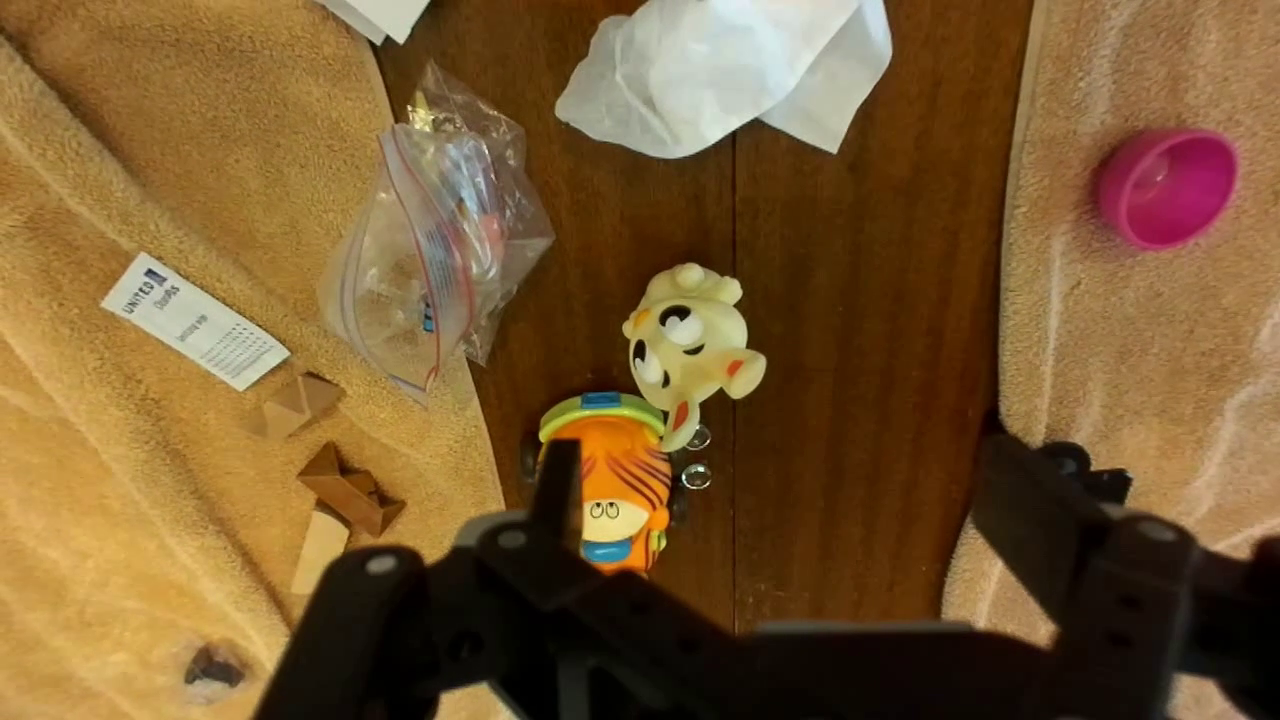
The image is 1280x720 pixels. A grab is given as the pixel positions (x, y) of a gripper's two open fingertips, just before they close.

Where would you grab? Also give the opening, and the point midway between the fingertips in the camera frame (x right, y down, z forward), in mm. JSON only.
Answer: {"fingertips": [[1096, 247], [1205, 102]], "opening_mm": 80, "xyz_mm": [257, -95, 375]}

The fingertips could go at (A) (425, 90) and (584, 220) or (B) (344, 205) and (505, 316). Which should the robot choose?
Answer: B

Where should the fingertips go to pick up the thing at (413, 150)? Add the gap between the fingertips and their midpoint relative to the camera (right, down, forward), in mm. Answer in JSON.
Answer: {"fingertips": [[344, 211], [499, 324]], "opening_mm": 88, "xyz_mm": [-105, -45, 352]}

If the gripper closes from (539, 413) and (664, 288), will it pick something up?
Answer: No

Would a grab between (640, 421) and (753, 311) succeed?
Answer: Yes

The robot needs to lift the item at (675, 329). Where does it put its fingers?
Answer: [[620, 416], [762, 302]]

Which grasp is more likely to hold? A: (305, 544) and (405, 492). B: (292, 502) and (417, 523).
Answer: B

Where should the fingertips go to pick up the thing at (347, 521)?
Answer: [[282, 506], [428, 518]]

